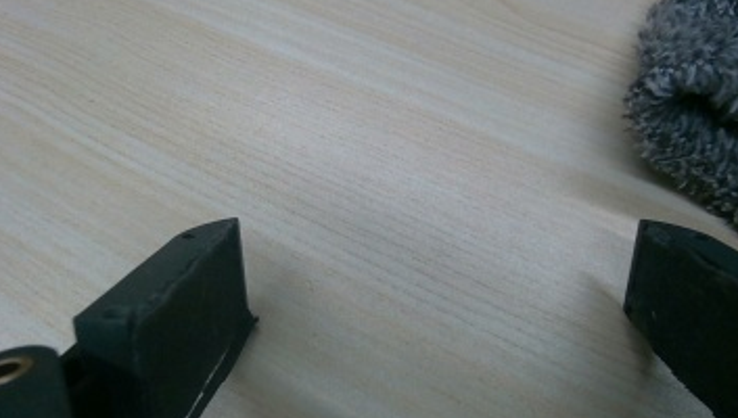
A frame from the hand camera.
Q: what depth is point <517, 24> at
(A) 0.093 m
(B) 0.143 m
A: (B) 0.143 m
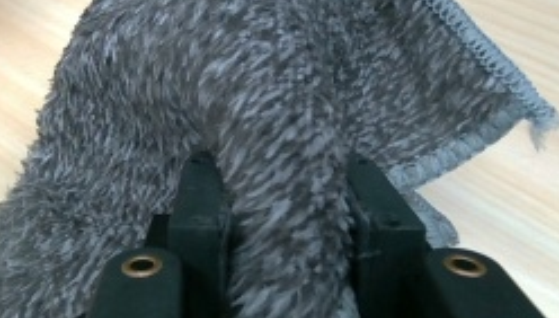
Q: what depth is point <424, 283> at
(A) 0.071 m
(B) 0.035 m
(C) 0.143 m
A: (A) 0.071 m
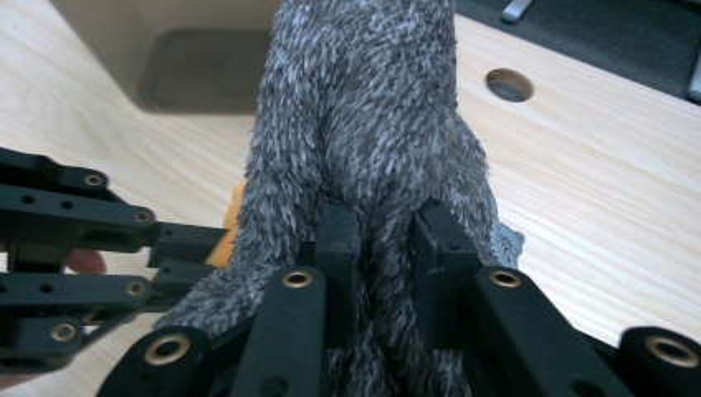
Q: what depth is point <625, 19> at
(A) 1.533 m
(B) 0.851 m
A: (A) 1.533 m
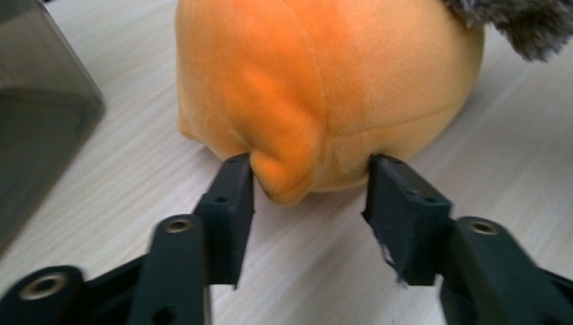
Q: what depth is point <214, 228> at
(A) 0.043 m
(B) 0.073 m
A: (B) 0.073 m
